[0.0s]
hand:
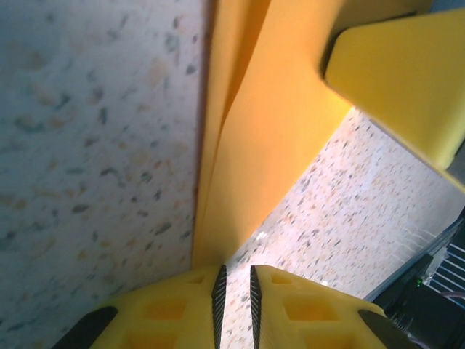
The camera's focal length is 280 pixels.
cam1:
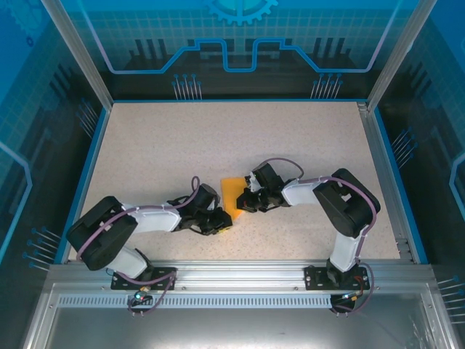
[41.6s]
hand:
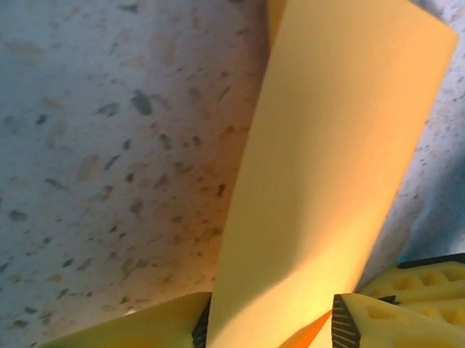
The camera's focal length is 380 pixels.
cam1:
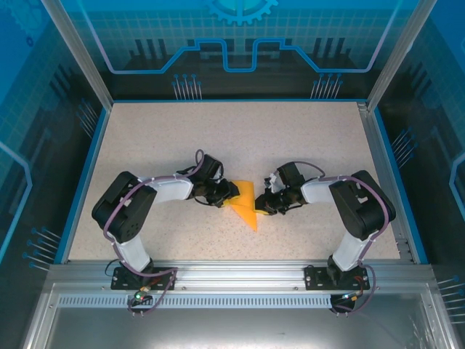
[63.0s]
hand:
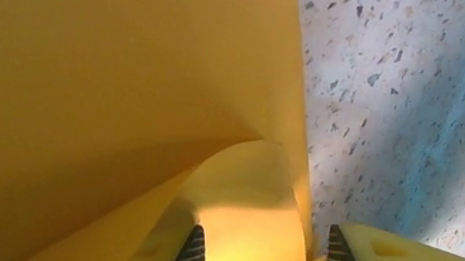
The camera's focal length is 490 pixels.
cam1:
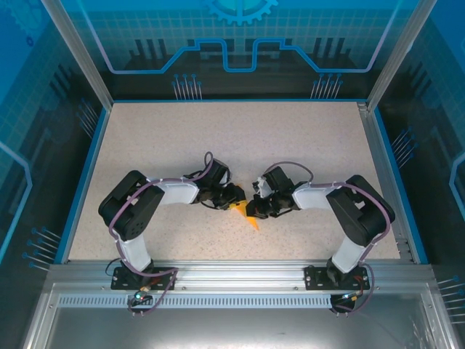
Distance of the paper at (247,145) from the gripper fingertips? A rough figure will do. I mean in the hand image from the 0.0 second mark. approximately 0.05 m
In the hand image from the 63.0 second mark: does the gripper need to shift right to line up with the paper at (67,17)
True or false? false
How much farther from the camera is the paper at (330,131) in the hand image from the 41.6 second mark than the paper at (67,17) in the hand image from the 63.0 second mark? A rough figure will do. 0.03 m
